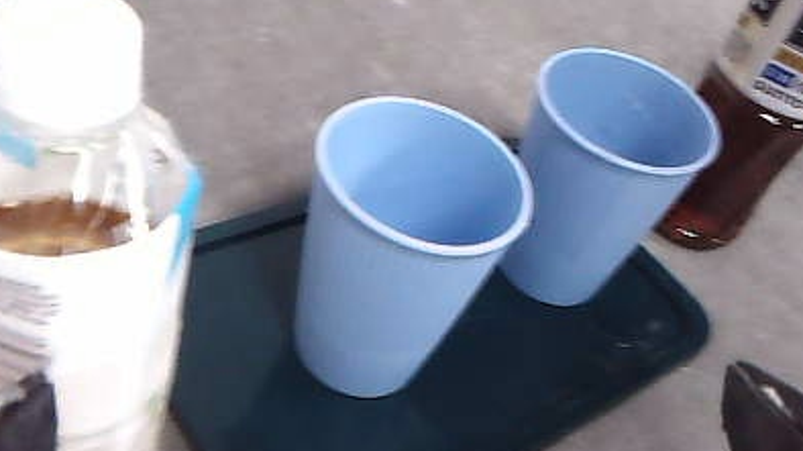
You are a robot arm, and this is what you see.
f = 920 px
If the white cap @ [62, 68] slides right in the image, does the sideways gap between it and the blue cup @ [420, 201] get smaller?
yes
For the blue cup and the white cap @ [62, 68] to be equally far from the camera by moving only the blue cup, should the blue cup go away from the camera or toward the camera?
toward the camera
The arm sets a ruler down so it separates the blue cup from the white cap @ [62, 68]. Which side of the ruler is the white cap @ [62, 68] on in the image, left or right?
left
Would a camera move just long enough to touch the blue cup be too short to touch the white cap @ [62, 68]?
no
